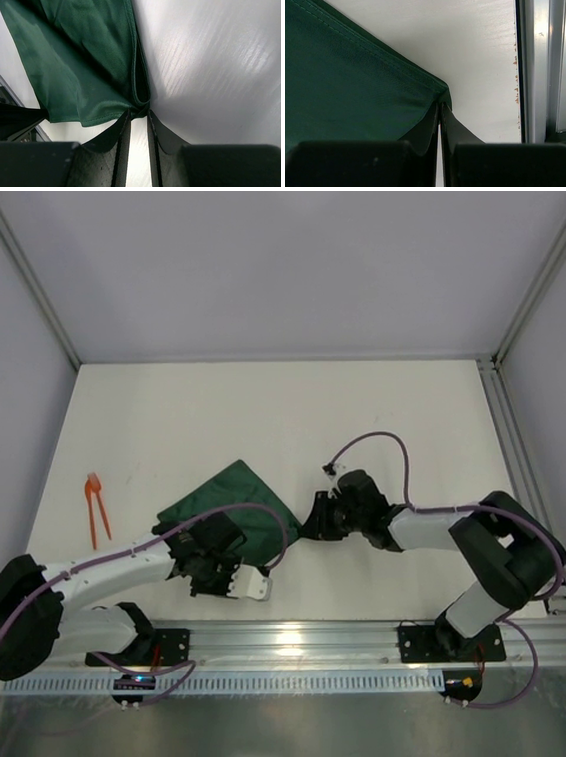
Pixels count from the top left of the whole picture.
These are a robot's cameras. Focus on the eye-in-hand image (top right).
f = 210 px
L/R of the napkin at x=343, y=85 w.r.t. gripper: left
forward gap from fingertips along the gripper's pointing direction to the rail at x=558, y=44 (centimeters): 1.9
left/right shift for the rail at x=558, y=44 (centimeters): 7.6 to the right
